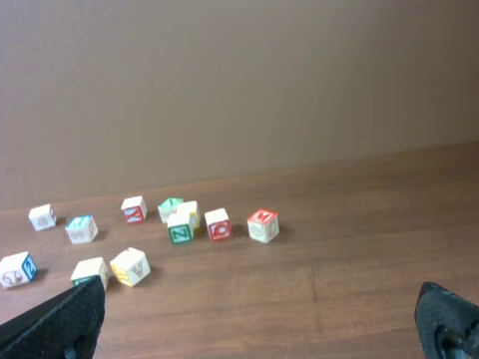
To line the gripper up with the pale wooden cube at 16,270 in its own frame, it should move 12 inches to the left and 8 inches down.
